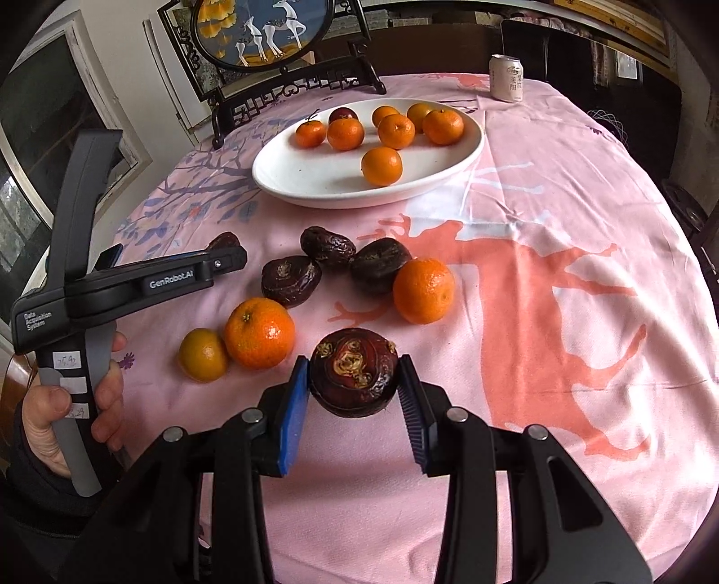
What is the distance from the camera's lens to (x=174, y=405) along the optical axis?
15.8cm

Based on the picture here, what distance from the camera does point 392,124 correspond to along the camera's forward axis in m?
0.251

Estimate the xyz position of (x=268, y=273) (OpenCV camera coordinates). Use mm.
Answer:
(-62, -14, 189)

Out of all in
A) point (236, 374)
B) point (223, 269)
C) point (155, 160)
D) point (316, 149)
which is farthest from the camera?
point (155, 160)

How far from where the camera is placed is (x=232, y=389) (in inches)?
6.40

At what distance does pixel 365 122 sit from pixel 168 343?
36.0cm

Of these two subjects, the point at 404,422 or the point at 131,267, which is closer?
the point at 131,267

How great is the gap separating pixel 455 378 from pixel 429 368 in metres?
0.016

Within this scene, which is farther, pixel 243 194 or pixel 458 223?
pixel 243 194

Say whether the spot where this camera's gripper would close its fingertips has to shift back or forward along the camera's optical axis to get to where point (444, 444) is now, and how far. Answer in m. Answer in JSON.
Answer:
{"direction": "back", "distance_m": 0.062}

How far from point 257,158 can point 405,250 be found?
8.73 inches

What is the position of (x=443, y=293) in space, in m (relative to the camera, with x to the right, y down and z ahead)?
(0.047, 0.000, 0.144)

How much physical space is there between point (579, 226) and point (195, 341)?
0.999 feet

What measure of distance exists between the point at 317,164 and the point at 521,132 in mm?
271

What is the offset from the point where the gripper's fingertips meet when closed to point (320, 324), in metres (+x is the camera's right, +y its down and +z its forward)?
(-0.024, -0.017, 0.050)

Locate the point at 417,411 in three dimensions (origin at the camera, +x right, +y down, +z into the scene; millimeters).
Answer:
(19, 37, 79)

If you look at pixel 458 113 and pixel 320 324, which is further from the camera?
pixel 458 113

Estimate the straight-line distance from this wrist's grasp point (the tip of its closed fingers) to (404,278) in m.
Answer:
0.055

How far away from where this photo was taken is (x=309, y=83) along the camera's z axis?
48.3 cm

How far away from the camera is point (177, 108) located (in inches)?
39.67

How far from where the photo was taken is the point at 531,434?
6.0cm

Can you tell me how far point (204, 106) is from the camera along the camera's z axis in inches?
45.11

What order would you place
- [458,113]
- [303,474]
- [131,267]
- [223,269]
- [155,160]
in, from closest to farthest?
[131,267]
[303,474]
[223,269]
[458,113]
[155,160]

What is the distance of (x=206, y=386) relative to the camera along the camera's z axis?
16.6 cm

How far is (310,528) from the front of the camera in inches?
3.82

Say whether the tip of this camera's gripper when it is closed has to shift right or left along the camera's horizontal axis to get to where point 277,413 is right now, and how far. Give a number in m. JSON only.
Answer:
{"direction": "left", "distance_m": 0.025}

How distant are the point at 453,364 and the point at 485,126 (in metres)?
0.320
